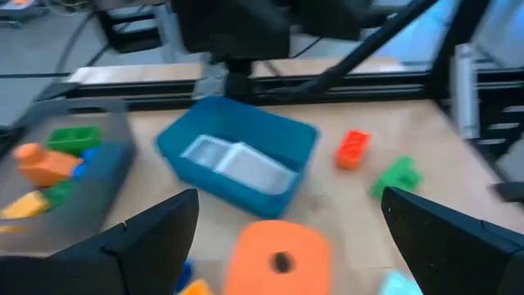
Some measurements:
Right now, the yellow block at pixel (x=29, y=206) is three hundred forty-eight millimetres from the gripper tips.
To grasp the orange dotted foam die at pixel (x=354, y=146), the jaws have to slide right.
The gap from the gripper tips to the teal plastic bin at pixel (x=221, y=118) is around three hundred twenty millimetres.
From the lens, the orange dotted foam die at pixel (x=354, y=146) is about three hundred eighty-five millimetres away.
